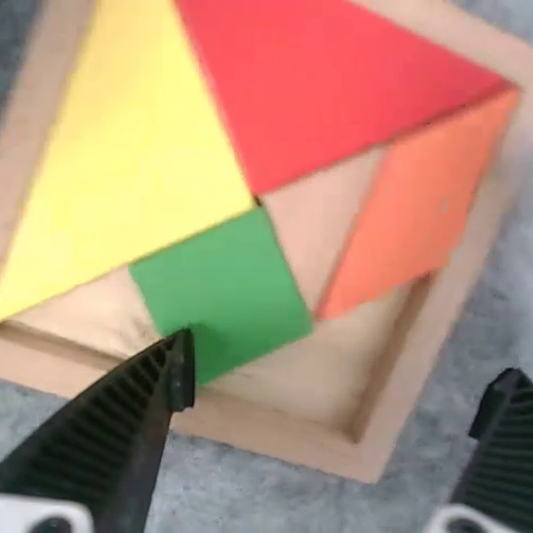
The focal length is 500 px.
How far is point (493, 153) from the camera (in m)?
0.137
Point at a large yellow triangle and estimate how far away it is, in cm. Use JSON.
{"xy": [129, 167], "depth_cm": 12.8}
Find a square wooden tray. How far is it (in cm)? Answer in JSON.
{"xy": [14, 167], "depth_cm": 12.4}
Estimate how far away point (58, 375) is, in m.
0.133
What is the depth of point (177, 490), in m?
0.149
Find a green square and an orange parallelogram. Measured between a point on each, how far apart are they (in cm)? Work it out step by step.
Green square: at (222, 293), depth ≈ 13.6 cm
Orange parallelogram: at (416, 189), depth ≈ 13.6 cm
Gap in the image plane ≈ 6.0 cm
Depth gap = 13.6 - 13.6 = 0.0 cm
Distance = √(gap in the image plane² + depth gap²) = √(6.0² + 0.0²) = 6.0 cm
